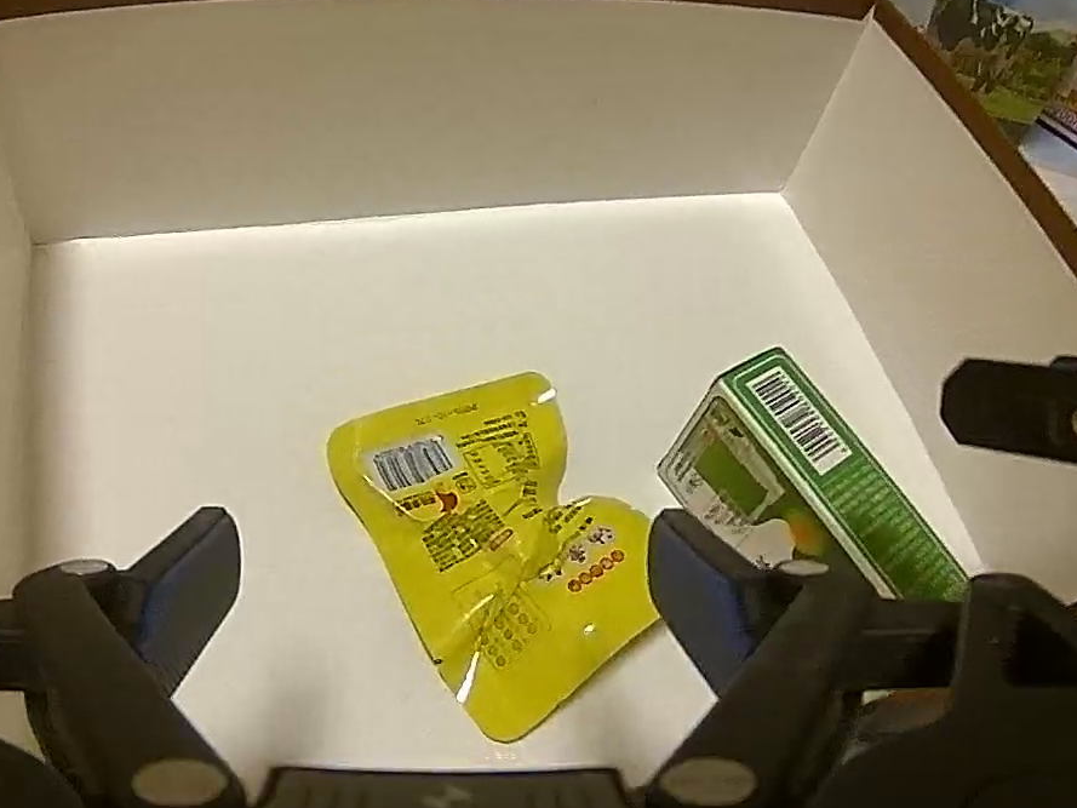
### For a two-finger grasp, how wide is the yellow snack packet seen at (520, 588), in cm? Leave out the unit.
6.5

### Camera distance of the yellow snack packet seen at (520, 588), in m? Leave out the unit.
0.259

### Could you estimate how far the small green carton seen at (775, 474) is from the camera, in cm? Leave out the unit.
25.6

